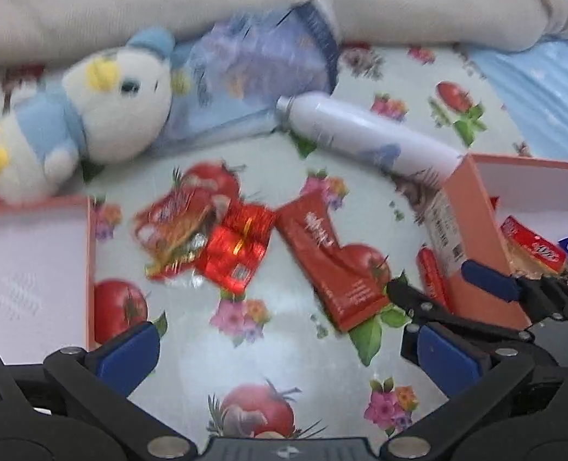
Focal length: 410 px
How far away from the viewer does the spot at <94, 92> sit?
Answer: Approximately 36.5 cm.
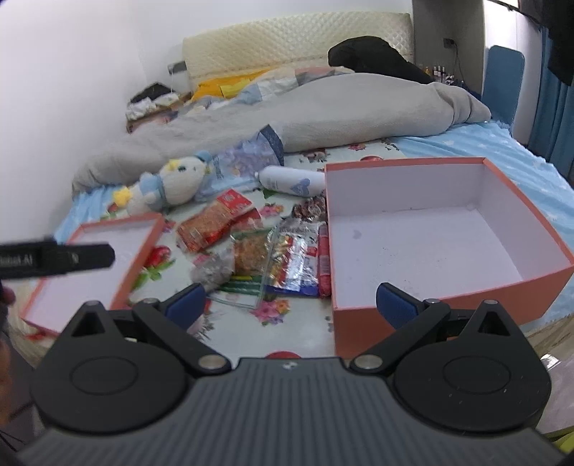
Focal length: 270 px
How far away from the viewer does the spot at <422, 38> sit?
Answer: Approximately 156.9 cm.
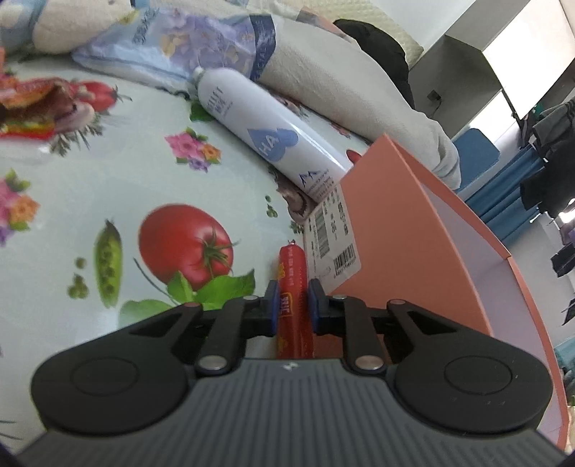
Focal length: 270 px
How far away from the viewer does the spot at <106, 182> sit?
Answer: Approximately 15.6 cm.
